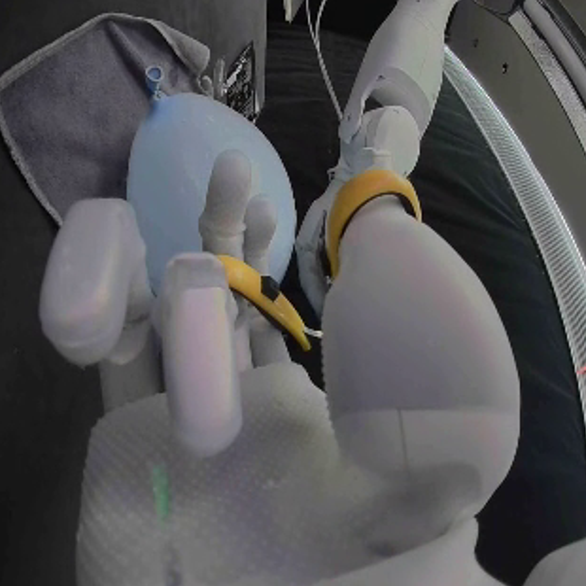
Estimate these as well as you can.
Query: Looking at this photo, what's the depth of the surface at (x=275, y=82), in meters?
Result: ~1.396 m
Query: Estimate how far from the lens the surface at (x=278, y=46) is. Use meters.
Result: ~1.675 m
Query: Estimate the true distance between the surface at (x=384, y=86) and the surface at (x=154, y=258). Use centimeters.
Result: ~26.1 cm
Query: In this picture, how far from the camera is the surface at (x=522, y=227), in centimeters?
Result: ~113.5 cm
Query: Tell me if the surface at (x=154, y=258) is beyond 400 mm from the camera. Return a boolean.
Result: False
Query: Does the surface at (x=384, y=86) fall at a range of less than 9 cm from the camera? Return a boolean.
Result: False
